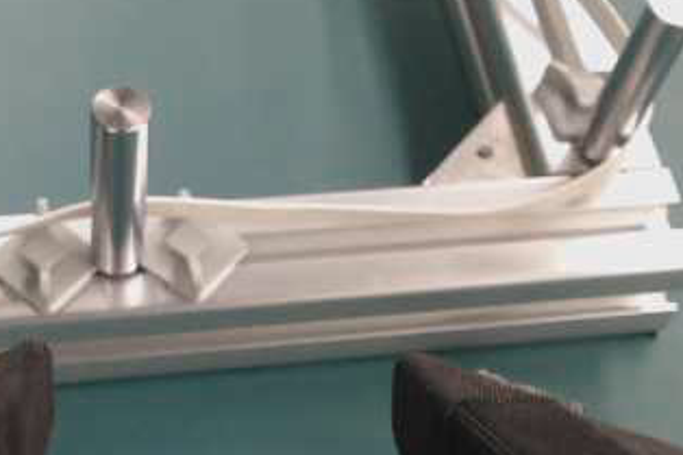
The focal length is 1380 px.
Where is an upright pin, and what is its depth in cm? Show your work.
Location: (120, 177)
Edge pixels: (92, 182), (146, 182)
Apparent size = 146 − 92 = 54 px
Real size ≈ 1.1 cm
Distance from the camera = focal length × real size ÷ apparent size = 1380 × 1.1 ÷ 54 = 28.1 cm
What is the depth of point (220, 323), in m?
0.323
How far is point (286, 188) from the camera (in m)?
0.372
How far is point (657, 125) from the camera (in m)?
0.392
